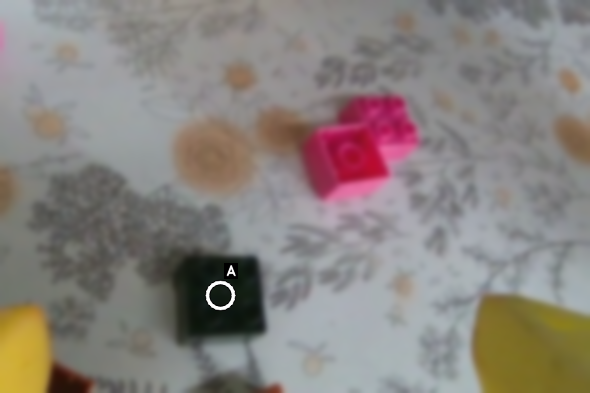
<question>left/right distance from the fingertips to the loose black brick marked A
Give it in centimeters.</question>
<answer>1.4cm to the left</answer>
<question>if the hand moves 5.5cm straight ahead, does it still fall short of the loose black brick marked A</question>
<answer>Yes</answer>
